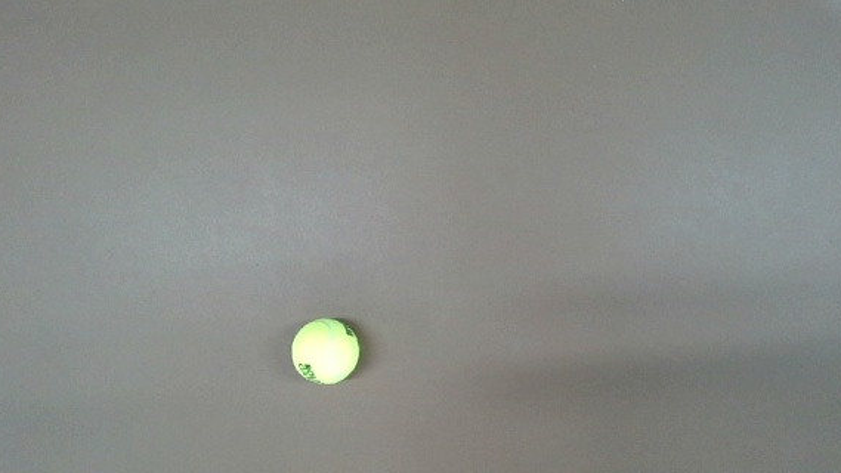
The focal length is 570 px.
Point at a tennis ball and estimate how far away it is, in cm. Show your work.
Position in the image: (324, 351)
Opposite edges: (291, 351), (358, 351)
Size in the image = 358 - 291 = 67 px
Real size: about 6.8 cm
Depth = focal length * real size / size in the image = 570 * 6.8 / 67 = 57.9 cm
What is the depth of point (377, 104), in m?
0.60
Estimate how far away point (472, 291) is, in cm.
62.5
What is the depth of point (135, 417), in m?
0.64
